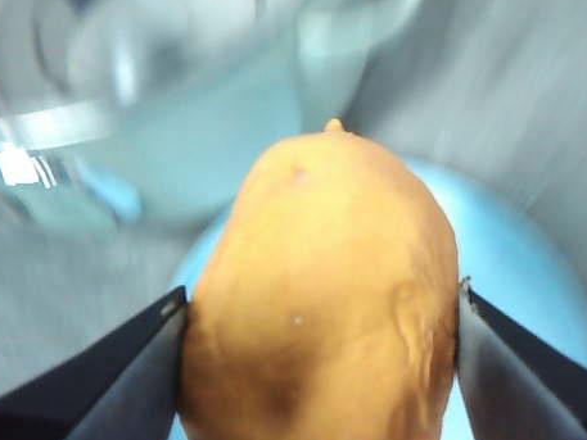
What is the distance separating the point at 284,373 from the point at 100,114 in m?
0.132

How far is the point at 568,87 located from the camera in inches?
12.02

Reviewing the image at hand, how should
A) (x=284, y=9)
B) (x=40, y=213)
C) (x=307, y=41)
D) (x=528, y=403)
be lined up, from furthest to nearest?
(x=40, y=213)
(x=307, y=41)
(x=284, y=9)
(x=528, y=403)

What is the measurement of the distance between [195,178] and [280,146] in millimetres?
134

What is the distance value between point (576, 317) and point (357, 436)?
203 mm

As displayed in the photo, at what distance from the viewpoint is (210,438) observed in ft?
0.341

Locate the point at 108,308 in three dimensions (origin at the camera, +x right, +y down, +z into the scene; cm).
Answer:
(-9.8, 4.7, 31.6)

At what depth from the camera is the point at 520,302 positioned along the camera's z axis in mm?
273

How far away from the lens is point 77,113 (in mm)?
196

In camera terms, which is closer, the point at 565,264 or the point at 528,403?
the point at 528,403

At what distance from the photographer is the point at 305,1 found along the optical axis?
20.4 cm

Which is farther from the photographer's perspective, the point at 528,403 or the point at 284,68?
the point at 284,68

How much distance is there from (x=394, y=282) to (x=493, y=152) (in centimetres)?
22.1

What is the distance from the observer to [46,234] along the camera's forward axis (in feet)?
1.100

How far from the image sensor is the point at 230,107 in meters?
0.222

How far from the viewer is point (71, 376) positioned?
92mm

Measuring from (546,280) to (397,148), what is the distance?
0.332 feet

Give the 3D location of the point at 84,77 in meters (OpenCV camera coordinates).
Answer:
(-0.120, -0.082, 0.335)

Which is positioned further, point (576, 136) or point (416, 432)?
point (576, 136)

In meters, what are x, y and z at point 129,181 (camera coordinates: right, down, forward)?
(-0.067, -0.016, 0.240)

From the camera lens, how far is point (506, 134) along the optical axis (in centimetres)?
30.4

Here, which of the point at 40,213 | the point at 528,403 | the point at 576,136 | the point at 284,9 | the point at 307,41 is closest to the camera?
the point at 528,403
